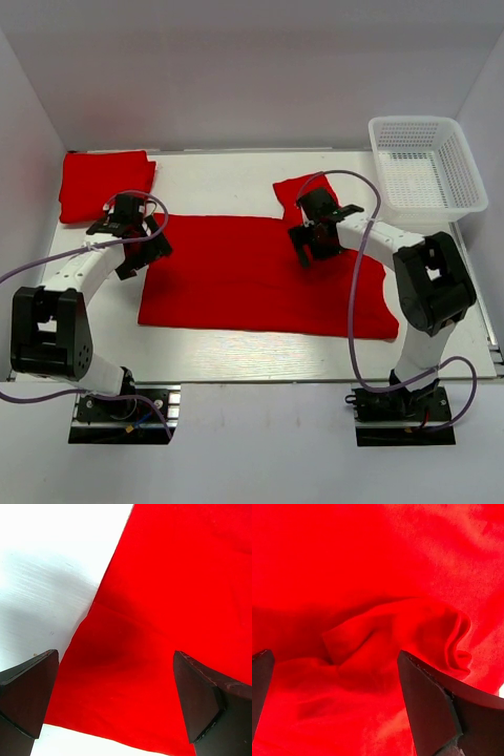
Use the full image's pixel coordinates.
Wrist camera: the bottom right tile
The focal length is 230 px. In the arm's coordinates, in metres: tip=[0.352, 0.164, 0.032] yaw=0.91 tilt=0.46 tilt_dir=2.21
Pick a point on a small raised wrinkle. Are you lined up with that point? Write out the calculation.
Small raised wrinkle: at (392, 632)
Spot straight below the gripper: (333, 649)
Offset right in the image ≈ 0.040 m
Offset up in the image ≈ 0.011 m
Image right, in the arm's axes = (cos(yaw), sin(yaw)) = (cos(0.91), sin(0.91)) = (0.614, 0.790)
Image up, in the arm's axes = (-sin(yaw), cos(yaw)) = (-0.790, 0.614)
Move = offset right × image right + offset up × image up = 0.040 × (0.614, 0.790) + 0.011 × (-0.790, 0.614) = (0.016, 0.038) m
Goal = tip + move = (0.352, 0.164) + (0.016, 0.038) = (0.368, 0.202) m
Length of the move = √(0.016² + 0.038²) = 0.041 m
Lined up (within 0.02 m)? 0.041 ≥ 0.02, so no
